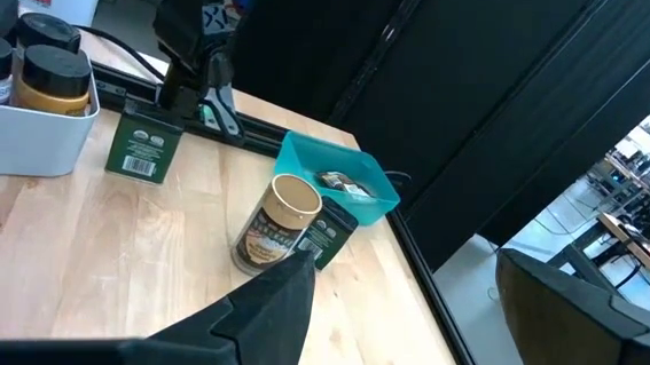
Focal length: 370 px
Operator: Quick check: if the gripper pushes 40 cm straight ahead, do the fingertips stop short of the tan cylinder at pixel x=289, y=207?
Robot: No
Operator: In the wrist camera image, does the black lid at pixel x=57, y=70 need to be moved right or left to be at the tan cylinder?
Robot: Right
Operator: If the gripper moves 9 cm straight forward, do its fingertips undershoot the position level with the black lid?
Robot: Yes
